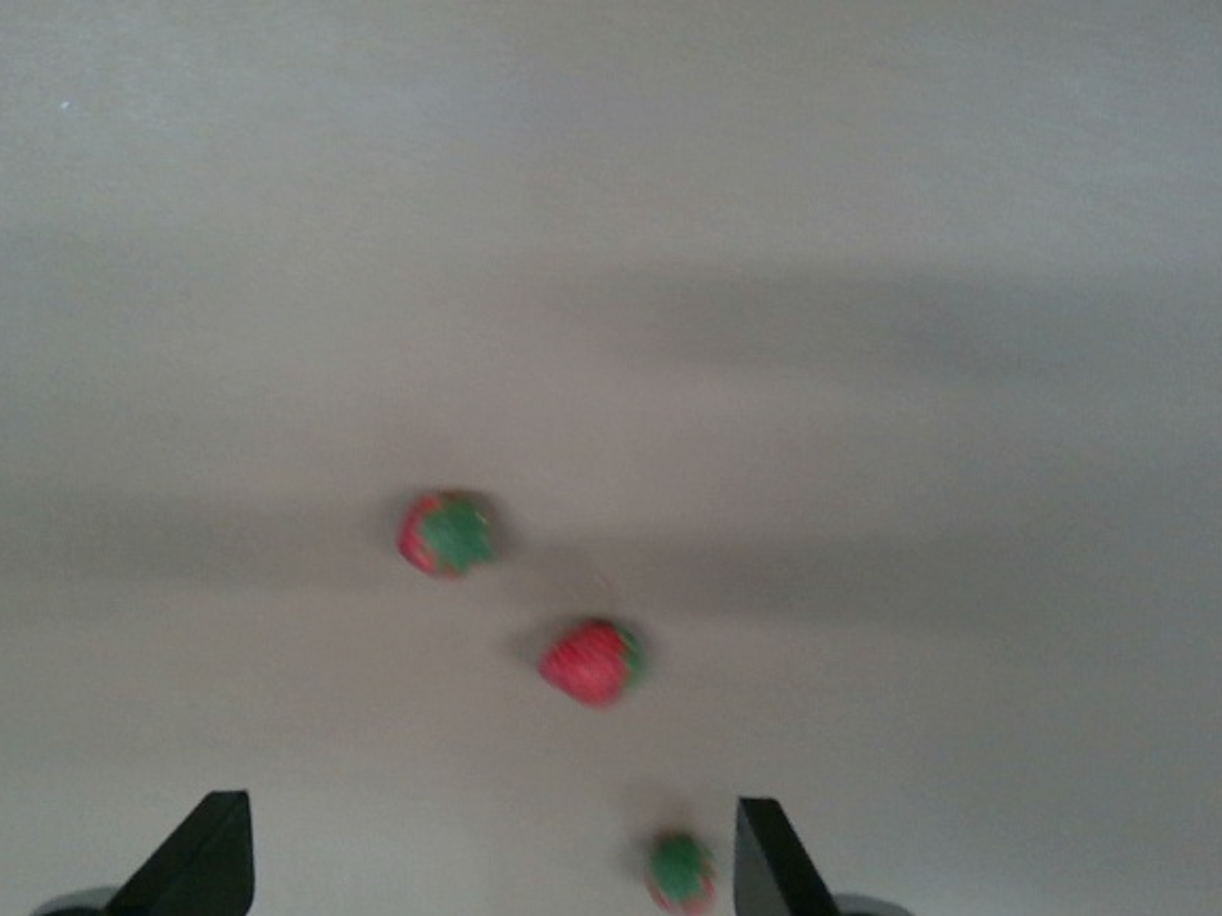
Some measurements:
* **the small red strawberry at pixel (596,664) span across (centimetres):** 3
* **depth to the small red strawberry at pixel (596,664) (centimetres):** 30
